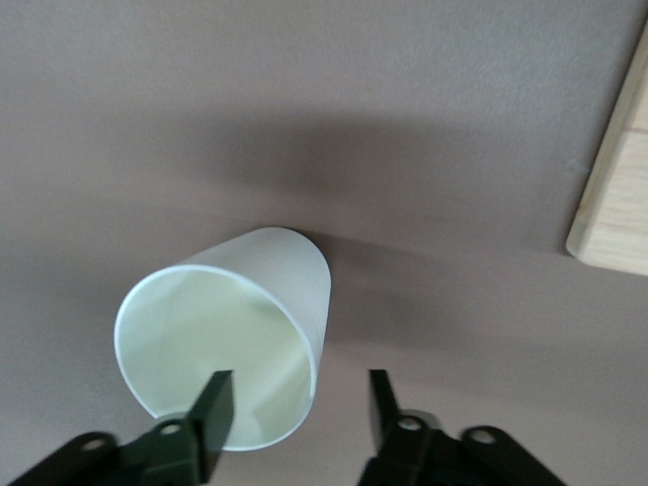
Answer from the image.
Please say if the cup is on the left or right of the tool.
Easy: left.
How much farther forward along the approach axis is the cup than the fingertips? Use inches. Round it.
Around 2in to go.
